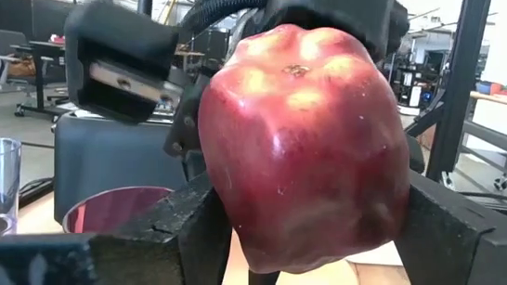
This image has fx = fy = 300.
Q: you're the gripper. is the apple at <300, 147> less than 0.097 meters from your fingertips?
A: yes
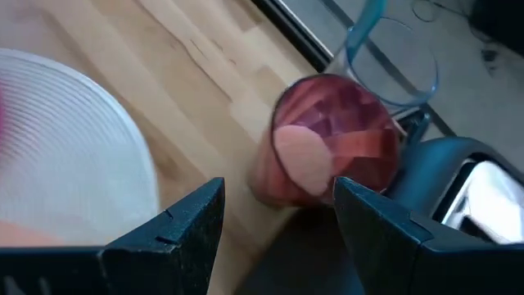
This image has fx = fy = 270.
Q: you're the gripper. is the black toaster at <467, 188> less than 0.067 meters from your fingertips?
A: no
